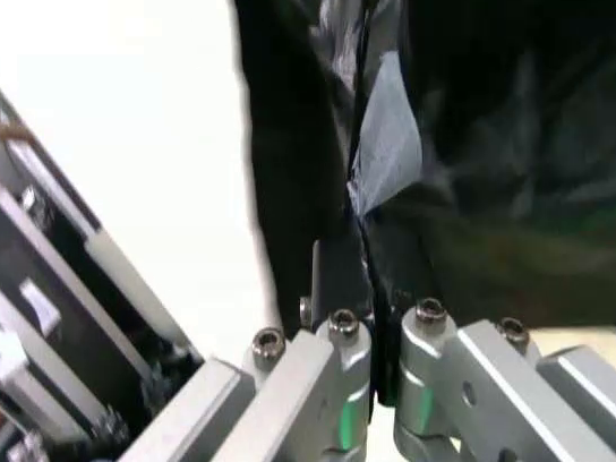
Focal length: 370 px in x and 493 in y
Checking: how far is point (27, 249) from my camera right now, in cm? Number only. 103.3
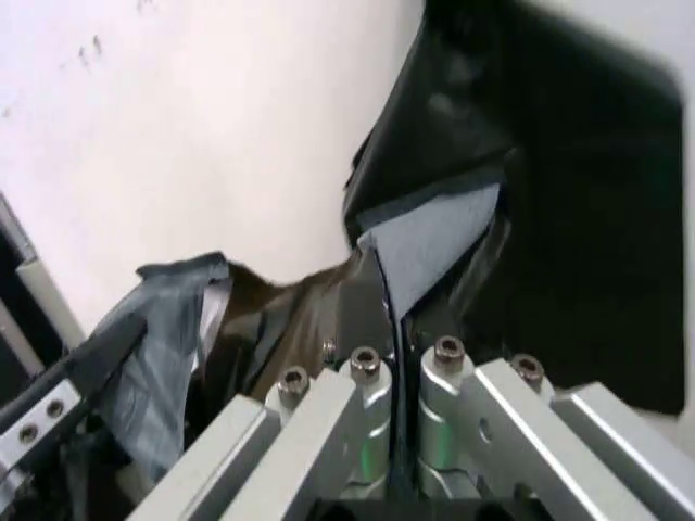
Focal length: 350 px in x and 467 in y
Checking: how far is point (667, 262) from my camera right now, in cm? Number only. 31.4
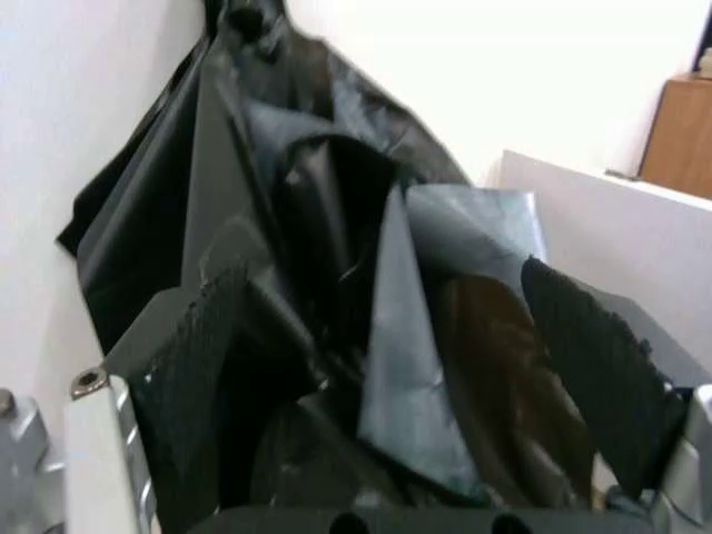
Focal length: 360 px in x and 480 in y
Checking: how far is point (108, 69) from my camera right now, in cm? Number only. 25.7
